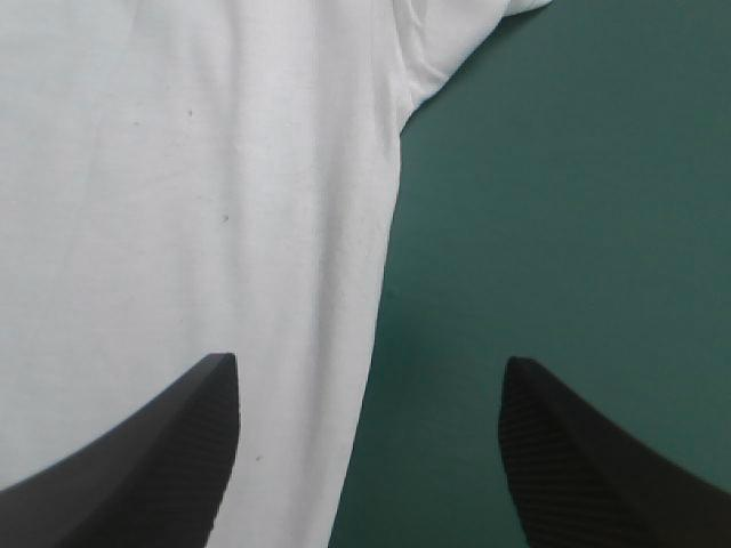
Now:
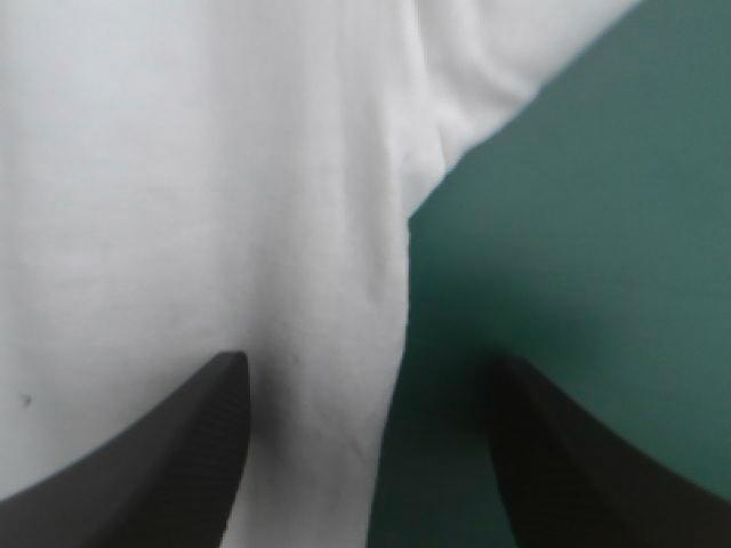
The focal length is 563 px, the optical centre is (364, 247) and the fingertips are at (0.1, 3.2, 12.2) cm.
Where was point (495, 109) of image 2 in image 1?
[432, 84]
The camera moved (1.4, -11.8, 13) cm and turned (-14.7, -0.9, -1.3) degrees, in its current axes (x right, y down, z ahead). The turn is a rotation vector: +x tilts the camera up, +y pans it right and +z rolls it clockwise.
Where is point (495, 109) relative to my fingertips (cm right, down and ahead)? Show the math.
Same point in image 1: (432, 84)
Lens distortion: small
Corrected for the turn = (432, 84) rotated by (14.7, 0.9, 1.3) degrees = (456, -88)
Disparity in y = -88 - 109 = -197 px
Pixels from centre = -88 - 247 = -335 px
Depth = (focal length * move down - pixels from centre * move ahead) / disparity = (563 * (-11.8) - (-335) * 13) / (-197) = (-6643.4 - (-4355)) / (-197) = -2288.4 / (-197) = 11.6 cm
Right of the camera = (x - centre x) * depth / focal length = (495 - 364) * 11.6 / 563 = 2.7 cm
Down from the camera = (y - centre y) * depth / focal length = (109 - 247) * 11.6 / 563 = -2.8 cm
From the fingertips = (right, down, depth) - fingertips = (2.7, -2.8, 11.6) - (0.1, 3.2, 12.2) = (2.6, -6.0, -0.6) cm
Between the fingers? no
